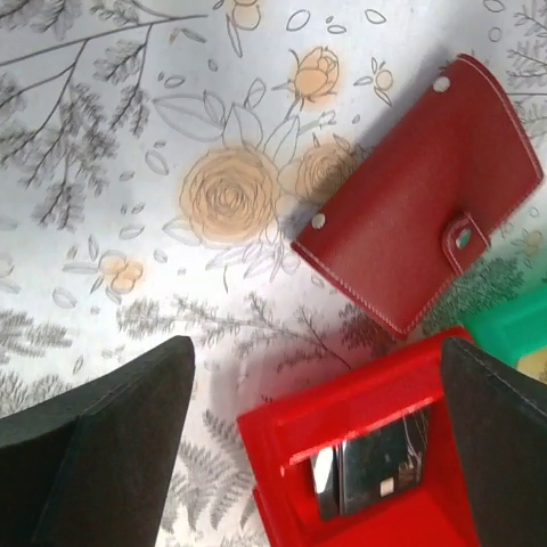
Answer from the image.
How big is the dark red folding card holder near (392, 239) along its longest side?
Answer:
104 millimeters
